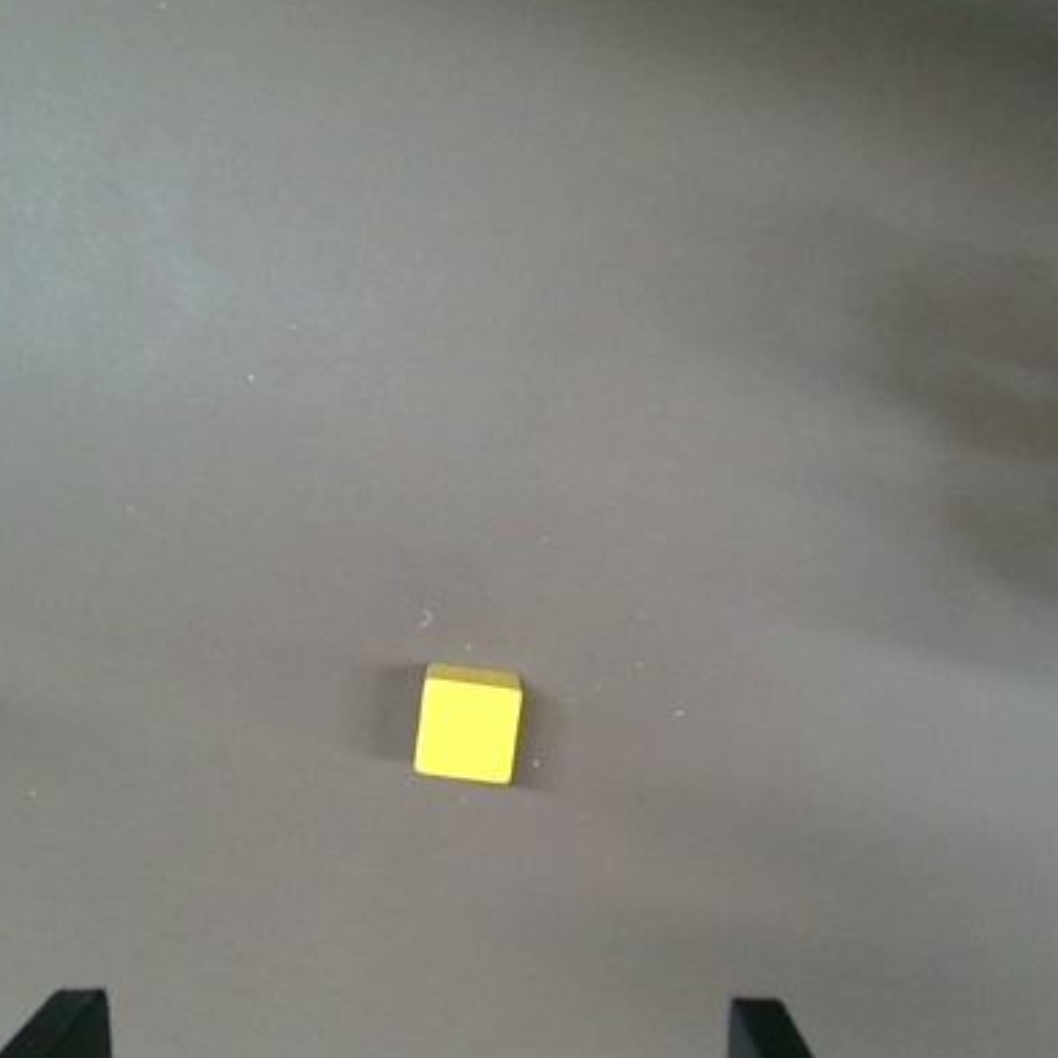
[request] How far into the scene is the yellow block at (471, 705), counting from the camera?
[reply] I'd estimate 53.4 cm.
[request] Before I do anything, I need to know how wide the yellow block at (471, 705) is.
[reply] I'd say 5.1 cm.
